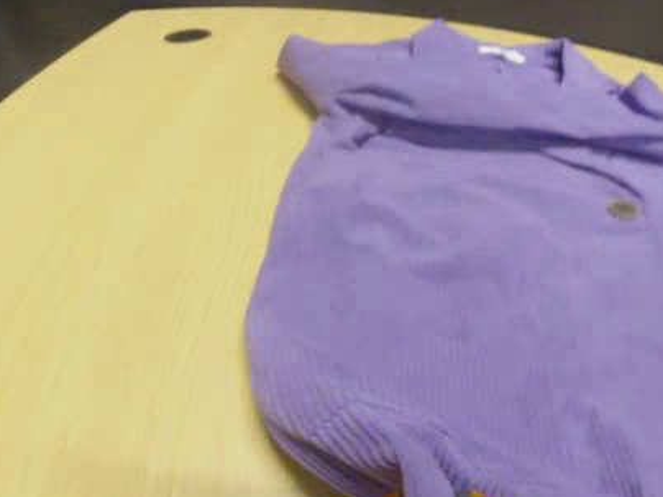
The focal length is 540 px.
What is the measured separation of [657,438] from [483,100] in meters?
0.302

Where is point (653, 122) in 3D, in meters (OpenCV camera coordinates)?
(0.280, -0.135, 0.391)

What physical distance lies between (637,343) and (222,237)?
245 millimetres

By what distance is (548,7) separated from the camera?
66.7 cm

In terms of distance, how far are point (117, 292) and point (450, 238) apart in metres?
0.192

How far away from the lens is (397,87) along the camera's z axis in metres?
0.382

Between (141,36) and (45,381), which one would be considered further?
(141,36)

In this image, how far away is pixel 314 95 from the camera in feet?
1.373

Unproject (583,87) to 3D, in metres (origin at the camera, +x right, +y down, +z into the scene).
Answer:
(0.274, -0.213, 0.517)

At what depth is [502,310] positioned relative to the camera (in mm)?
257

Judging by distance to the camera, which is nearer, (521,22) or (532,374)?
(532,374)

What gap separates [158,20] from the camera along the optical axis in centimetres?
67.6

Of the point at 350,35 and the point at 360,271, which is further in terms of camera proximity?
the point at 350,35

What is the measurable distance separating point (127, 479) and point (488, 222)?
254 millimetres

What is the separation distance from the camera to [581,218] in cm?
31.9

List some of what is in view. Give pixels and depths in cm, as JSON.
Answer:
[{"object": "purple buttoned garment", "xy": [534, 304], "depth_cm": 26.0}, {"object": "wooden table", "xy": [41, 304], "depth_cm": 26.4}]

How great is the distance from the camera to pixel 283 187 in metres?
0.351

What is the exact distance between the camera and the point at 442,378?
226 mm
